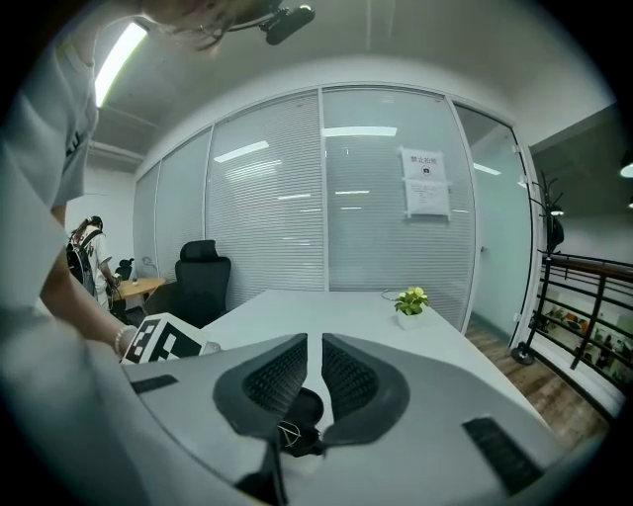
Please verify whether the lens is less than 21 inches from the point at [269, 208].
No.

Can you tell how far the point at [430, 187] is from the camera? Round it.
31 inches.

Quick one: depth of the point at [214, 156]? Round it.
41 inches.

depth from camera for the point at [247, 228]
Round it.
41 inches.

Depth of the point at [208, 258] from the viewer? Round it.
39 inches.

